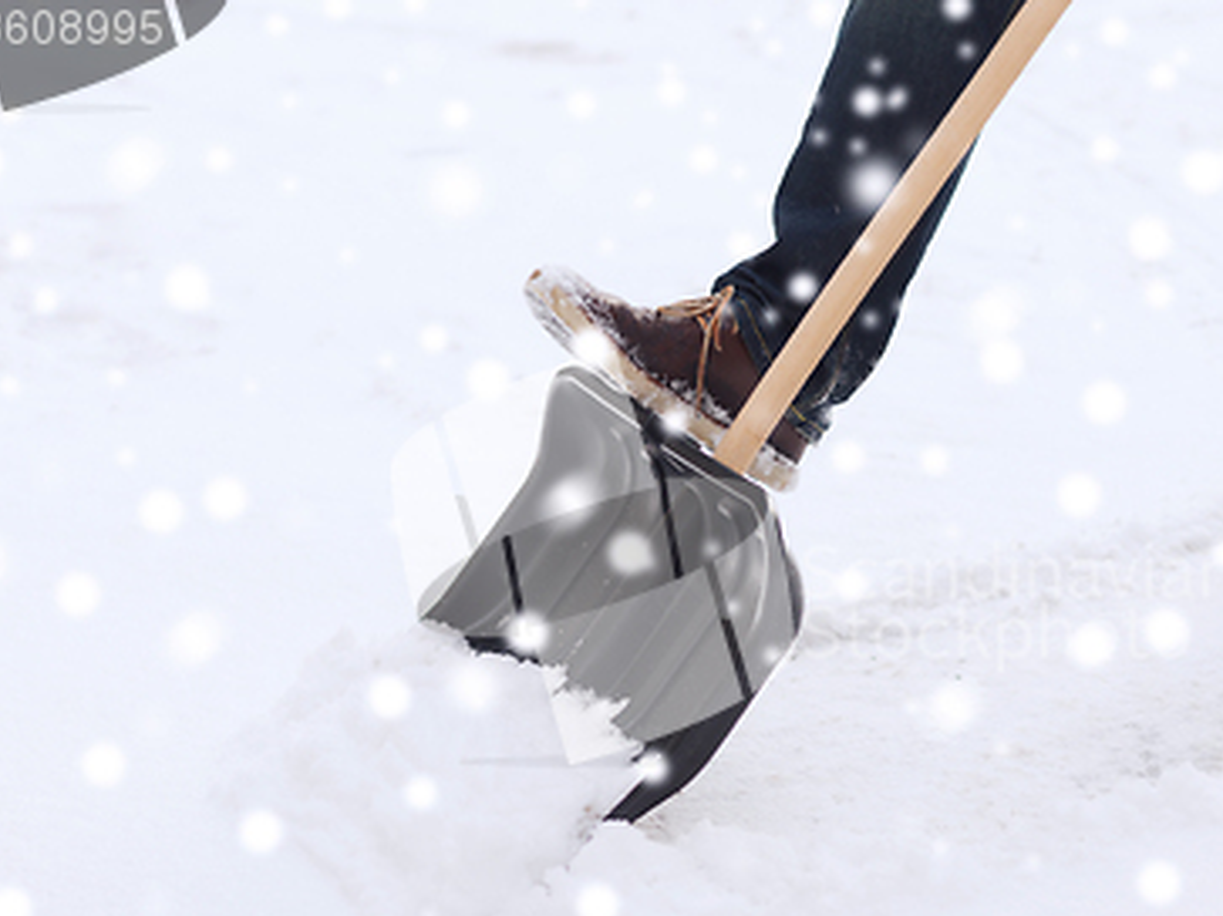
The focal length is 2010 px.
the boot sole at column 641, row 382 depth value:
1.736 m.
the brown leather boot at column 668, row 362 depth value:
1.748 m.
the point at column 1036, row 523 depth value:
2.144 m.
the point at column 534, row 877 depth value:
1.503 m.
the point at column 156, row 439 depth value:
2.235 m.
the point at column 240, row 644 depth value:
1.831 m.
